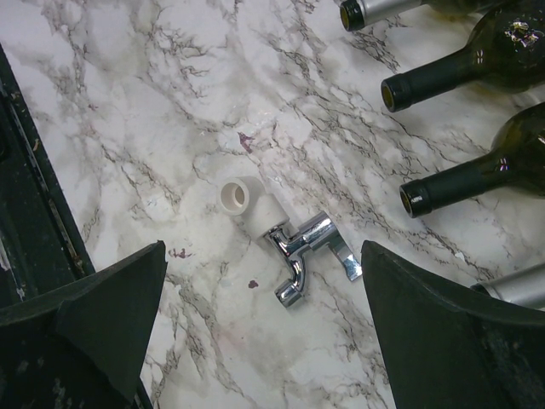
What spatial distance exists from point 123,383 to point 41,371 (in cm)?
4.3

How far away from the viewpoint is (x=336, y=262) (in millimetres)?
308

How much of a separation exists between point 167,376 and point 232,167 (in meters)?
0.212

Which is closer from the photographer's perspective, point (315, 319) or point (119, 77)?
point (315, 319)

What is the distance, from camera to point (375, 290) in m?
0.126

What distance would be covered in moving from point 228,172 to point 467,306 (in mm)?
294

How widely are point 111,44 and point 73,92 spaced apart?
0.077 metres

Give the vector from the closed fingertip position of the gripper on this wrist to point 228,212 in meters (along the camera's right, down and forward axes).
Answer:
(-0.034, -0.015, 0.141)

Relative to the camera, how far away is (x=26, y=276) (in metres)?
0.364

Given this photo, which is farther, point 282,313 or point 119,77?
point 119,77

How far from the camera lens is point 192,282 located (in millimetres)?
329

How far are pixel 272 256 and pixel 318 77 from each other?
0.639ft

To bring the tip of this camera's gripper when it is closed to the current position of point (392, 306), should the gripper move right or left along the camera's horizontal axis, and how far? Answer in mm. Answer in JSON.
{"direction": "right", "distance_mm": 44}

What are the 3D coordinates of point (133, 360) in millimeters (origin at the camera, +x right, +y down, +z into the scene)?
(-49, 54, 115)

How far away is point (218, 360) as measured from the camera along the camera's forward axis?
1.009ft

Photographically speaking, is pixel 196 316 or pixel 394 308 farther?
pixel 196 316

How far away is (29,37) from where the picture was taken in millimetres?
450

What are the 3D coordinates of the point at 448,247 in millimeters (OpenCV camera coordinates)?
(153, 36, 294)

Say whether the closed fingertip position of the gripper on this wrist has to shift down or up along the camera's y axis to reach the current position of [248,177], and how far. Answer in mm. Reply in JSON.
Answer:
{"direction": "up", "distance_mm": 45}

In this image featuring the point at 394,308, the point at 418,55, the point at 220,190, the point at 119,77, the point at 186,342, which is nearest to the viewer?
the point at 394,308

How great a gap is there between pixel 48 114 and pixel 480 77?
0.475 meters

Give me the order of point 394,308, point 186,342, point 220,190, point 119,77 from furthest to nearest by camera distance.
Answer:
point 119,77
point 186,342
point 220,190
point 394,308

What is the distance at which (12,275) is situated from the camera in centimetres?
36.6

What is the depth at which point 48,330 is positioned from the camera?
0.073m

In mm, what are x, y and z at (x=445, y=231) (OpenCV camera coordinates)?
(153, 22, 297)

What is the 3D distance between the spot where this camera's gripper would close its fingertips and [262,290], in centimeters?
17.6

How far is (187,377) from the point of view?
309 millimetres
